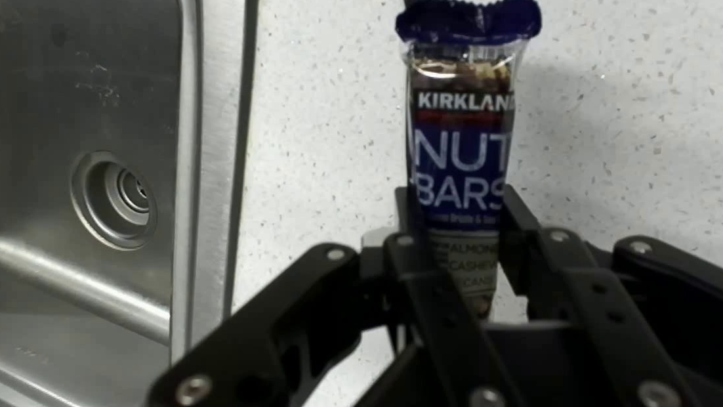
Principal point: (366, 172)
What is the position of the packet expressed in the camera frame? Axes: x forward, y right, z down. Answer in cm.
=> (14.7, 3.0, -4.1)
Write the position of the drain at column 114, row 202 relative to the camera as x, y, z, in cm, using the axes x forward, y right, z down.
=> (51.8, -27.2, 3.3)
